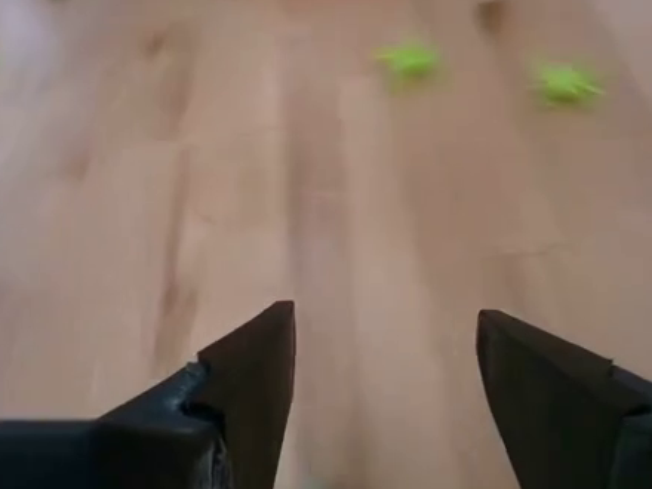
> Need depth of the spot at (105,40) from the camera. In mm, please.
277 millimetres
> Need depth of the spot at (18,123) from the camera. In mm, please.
254 millimetres
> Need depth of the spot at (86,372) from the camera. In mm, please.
168 millimetres
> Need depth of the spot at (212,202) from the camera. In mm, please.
196 millimetres
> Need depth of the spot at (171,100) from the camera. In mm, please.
236 millimetres
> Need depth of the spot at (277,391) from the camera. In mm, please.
86 millimetres
